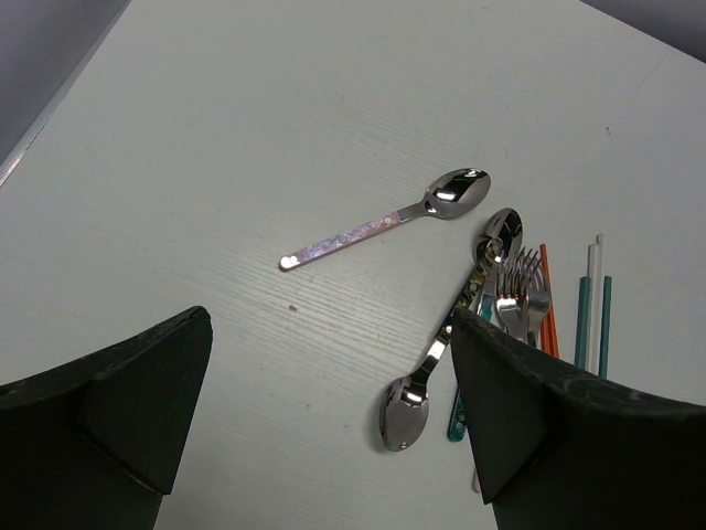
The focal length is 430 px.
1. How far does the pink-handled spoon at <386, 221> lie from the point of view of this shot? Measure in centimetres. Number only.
39.1
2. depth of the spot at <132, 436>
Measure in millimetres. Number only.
96
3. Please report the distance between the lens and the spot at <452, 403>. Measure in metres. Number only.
0.366
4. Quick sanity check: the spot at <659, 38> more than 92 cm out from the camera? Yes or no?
no
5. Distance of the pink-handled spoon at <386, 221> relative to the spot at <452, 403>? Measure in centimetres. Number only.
16.8
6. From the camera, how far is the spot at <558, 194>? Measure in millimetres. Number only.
445
